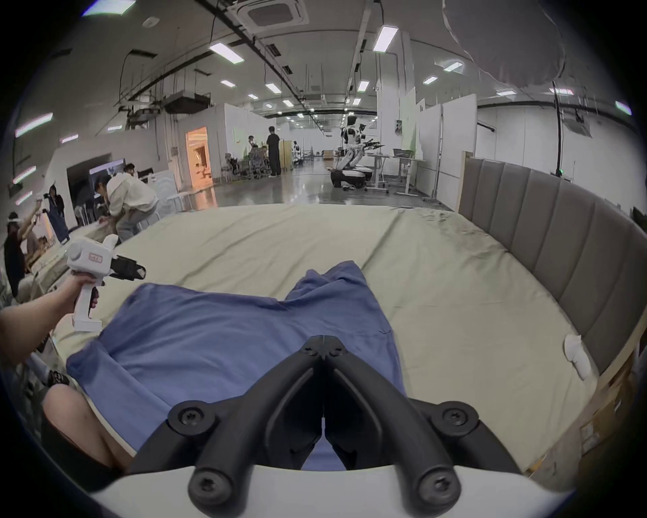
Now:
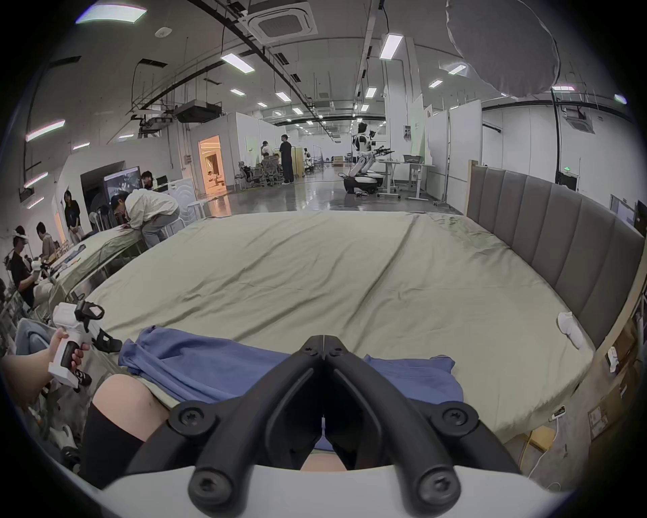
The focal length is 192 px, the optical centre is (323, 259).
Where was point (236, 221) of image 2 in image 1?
[204, 215]
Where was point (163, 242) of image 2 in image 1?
[135, 236]
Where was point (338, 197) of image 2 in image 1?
[326, 191]
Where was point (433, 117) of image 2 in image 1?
[426, 111]
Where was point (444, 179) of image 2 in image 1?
[435, 175]
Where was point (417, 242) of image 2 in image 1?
[399, 241]
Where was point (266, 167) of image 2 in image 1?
[253, 159]
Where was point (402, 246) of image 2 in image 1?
[381, 245]
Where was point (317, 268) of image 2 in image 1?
[270, 274]
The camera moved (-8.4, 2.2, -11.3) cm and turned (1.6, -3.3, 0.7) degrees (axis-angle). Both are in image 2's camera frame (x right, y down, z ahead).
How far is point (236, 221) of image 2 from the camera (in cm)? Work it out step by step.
Same point in image 1: (204, 215)
Lens distortion: too large to triangulate
Depth ≈ 111.3 cm
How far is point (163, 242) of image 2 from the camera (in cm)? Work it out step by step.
Same point in image 1: (135, 236)
Lens distortion: too large to triangulate
Depth ≈ 94.4 cm
